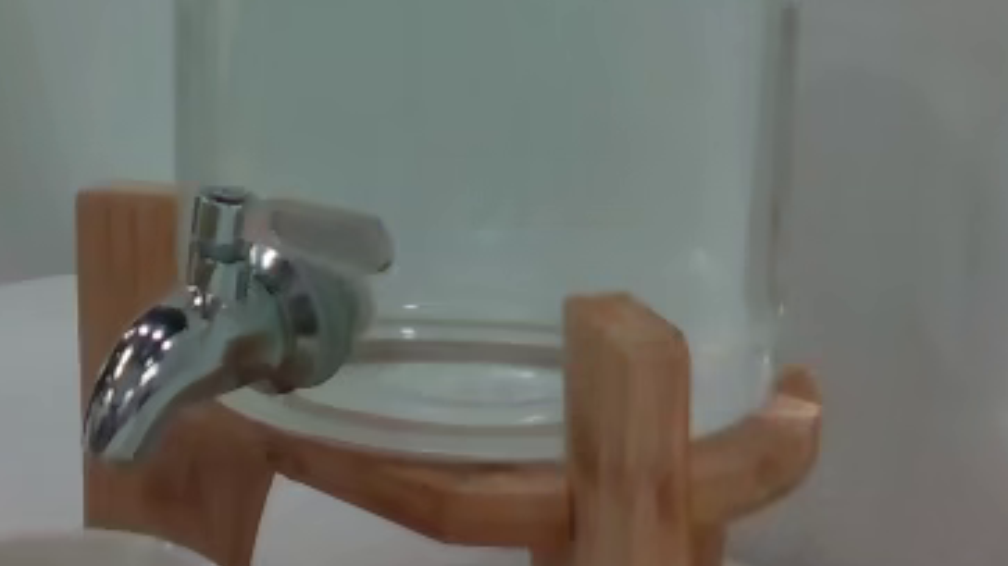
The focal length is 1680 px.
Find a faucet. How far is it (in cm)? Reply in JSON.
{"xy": [273, 309], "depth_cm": 38.1}
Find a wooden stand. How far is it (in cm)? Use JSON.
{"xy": [626, 522], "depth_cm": 34.6}
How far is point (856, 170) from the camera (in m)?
0.540
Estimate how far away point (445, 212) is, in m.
0.377
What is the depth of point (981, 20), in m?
0.500
